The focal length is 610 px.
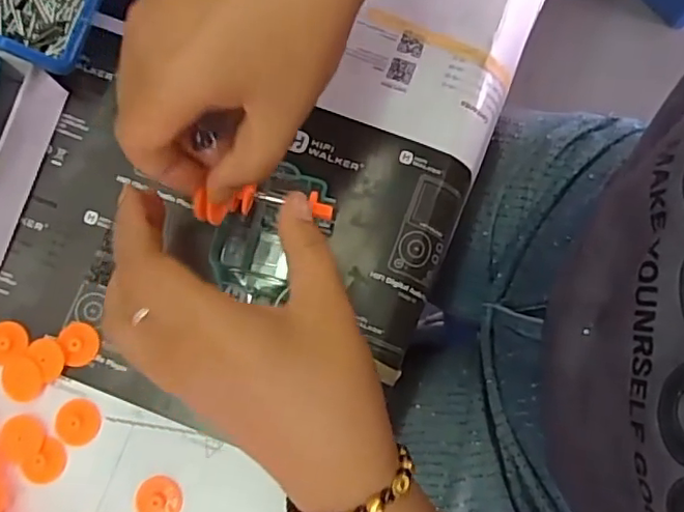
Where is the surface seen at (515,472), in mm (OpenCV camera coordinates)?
(122, 152, 433)

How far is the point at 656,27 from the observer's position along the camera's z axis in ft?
3.538

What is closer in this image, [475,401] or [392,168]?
[392,168]

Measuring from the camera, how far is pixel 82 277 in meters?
0.317

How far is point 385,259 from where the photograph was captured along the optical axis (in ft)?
1.050

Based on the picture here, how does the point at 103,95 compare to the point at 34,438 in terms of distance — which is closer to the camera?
the point at 34,438

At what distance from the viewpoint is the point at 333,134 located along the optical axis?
33.0 cm

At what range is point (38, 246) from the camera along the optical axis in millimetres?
319

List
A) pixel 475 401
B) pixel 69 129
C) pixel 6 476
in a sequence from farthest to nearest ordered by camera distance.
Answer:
1. pixel 475 401
2. pixel 69 129
3. pixel 6 476

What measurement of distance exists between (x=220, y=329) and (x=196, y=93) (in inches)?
3.36

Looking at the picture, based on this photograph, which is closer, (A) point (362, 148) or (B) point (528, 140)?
(A) point (362, 148)

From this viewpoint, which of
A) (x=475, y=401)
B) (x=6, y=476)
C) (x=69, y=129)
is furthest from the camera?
(x=475, y=401)

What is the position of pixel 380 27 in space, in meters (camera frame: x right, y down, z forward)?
(0.021, -0.129, 0.338)

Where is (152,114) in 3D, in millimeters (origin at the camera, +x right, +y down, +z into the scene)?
(-70, -52, 222)

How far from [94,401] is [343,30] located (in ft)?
0.718

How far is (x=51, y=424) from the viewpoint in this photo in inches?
12.08

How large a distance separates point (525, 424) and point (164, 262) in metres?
0.283

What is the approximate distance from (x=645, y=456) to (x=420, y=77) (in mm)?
217

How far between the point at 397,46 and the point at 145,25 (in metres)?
0.165

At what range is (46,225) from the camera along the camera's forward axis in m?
0.322

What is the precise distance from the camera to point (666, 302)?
214mm

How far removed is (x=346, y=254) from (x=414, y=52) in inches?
4.75

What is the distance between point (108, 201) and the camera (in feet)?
1.063
